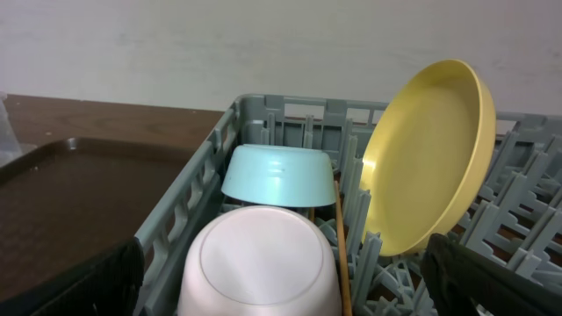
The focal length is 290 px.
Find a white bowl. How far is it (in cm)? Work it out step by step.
Pixel: (260, 270)
Endpoints: (186, 261), (334, 261)
Span in the image = 334 - 186 = 148 px
True span ≈ 9.5 cm
Depth = focal length · true span / span in the image = 290 · 9.5 / 148 = 18.6 cm
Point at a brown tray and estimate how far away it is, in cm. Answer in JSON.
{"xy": [82, 188], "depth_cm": 38.3}
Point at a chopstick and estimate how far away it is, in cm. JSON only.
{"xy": [344, 272], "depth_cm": 26.2}
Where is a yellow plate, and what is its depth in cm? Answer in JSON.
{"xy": [430, 147], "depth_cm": 26.5}
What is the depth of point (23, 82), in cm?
67.4
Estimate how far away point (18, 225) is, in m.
0.322
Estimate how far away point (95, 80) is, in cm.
64.5
